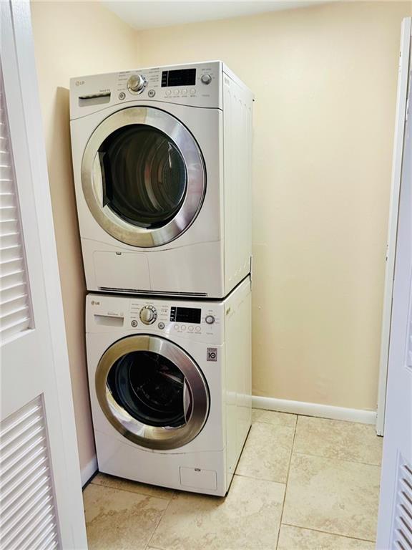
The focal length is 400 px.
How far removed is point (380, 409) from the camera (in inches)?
87.9

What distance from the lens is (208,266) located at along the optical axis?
1618mm

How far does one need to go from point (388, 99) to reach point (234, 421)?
1751 mm

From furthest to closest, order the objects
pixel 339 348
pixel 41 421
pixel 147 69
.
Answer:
pixel 339 348 → pixel 147 69 → pixel 41 421

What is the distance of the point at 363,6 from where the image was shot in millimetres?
1944

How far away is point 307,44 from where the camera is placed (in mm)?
2055

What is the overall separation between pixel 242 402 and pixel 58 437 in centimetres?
115

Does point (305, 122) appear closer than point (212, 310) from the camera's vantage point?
No

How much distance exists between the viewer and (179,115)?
1.52 meters

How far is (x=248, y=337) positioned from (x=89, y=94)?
1395 mm

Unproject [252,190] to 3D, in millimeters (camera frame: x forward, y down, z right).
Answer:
(2273, -480, 266)

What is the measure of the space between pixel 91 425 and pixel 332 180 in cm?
176

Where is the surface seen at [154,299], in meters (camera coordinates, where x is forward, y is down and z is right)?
(1.73, 0.11, -0.22)

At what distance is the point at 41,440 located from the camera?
1.06 meters

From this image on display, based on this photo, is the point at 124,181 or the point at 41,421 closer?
the point at 41,421

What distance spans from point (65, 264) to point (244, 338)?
0.96m

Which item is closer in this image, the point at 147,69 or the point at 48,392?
the point at 48,392

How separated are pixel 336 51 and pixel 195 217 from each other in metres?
1.22

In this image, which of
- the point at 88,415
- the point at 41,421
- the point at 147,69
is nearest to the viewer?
the point at 41,421

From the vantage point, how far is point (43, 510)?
108 cm

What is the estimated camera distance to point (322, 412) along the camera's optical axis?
2.44 meters

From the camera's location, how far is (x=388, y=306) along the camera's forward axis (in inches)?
84.1

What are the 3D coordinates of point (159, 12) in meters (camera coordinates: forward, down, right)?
(2.04, -1.34, -0.24)
